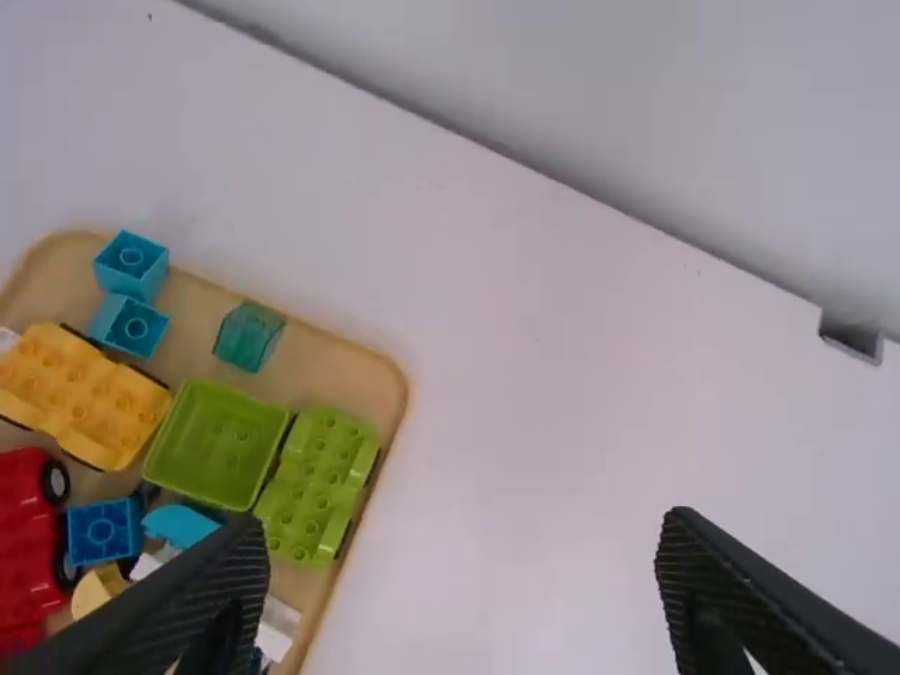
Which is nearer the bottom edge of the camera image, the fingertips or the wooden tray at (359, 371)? the fingertips
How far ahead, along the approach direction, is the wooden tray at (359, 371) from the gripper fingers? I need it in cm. 27.3
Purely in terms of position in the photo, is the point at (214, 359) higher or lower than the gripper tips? higher
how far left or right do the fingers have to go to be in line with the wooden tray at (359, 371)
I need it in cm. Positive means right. -7.4
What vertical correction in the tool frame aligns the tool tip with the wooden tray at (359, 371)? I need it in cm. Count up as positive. -11.9
